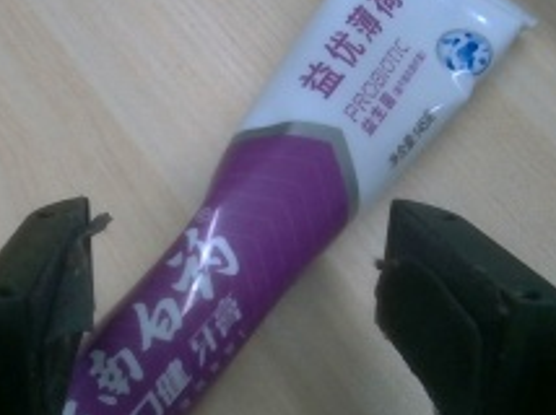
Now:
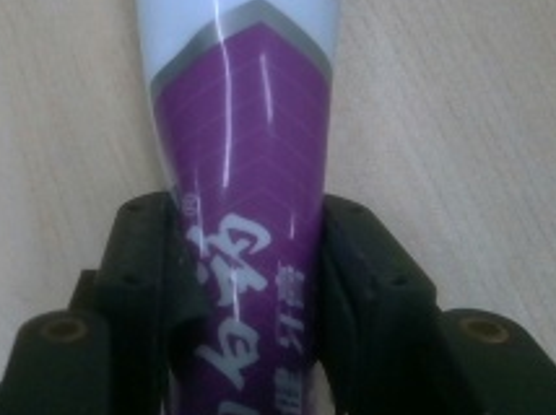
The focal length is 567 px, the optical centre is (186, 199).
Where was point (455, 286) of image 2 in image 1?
hidden
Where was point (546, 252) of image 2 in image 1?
hidden
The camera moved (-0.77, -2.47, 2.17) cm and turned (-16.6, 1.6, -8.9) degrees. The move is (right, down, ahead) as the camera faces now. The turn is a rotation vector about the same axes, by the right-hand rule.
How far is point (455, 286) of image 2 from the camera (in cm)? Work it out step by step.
Same point in image 1: hidden, so can't triangulate
Depth by eye ≈ 11.3 cm
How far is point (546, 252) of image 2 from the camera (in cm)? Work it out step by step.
Same point in image 1: hidden, so can't triangulate
Depth by eye ≈ 11.2 cm
